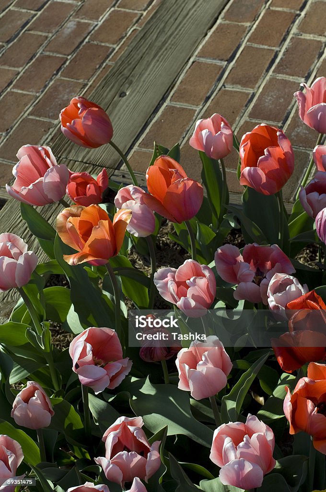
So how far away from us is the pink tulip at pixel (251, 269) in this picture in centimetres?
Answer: 104.1 cm.
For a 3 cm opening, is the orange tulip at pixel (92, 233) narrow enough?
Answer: No.
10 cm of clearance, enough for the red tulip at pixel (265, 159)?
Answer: Yes.
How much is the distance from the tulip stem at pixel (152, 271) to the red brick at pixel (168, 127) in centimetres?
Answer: 66.7 cm.
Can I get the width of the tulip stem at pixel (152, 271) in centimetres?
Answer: 0.6 cm.
